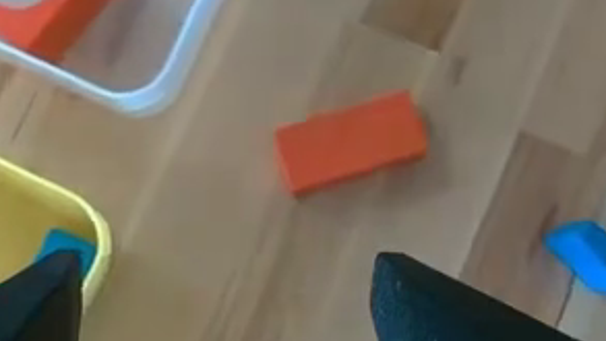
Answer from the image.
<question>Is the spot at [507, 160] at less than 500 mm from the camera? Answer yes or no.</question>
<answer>yes</answer>
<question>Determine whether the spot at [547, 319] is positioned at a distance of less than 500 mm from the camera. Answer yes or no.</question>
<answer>yes</answer>
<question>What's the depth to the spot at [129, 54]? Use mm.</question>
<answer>303 mm</answer>
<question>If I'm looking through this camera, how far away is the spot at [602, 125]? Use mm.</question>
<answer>316 mm</answer>
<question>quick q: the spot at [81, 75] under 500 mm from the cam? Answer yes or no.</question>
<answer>yes</answer>
